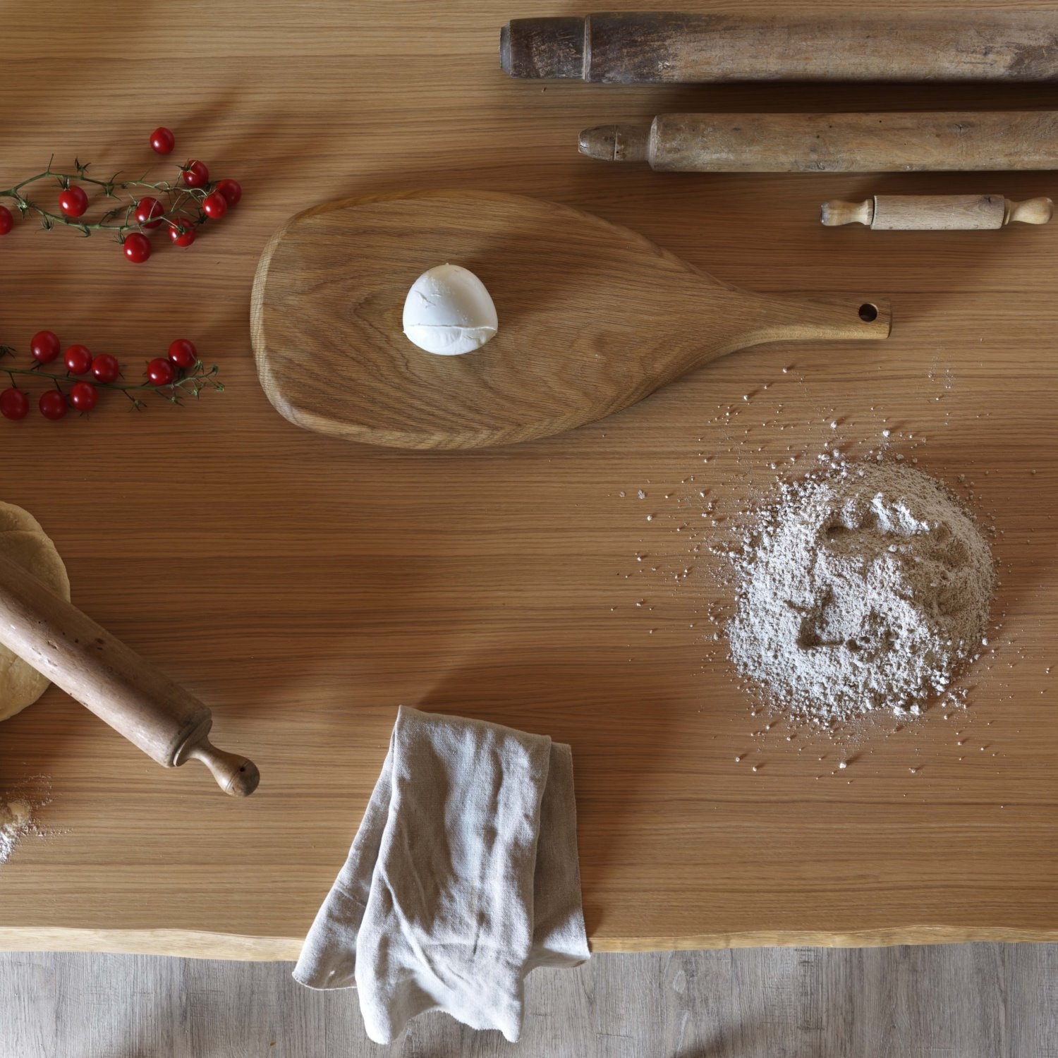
> Distance, the folded linen napkin seen at (453, 877) to the cutting board handle seen at (820, 319)? Measure in metres.
~0.543 m
> Whats the length of the cutting board handle seen at (820, 319)
Measure in metres.
It's about 0.123 m long.
> Looking at this photo, what's the depth of the folded linen napkin? Measure in metres.
1.014 m.
> Set the gripper width for the pile of white flour seen at (861, 594): how wide is it? Measure in metres.
I'd estimate 0.219 m.
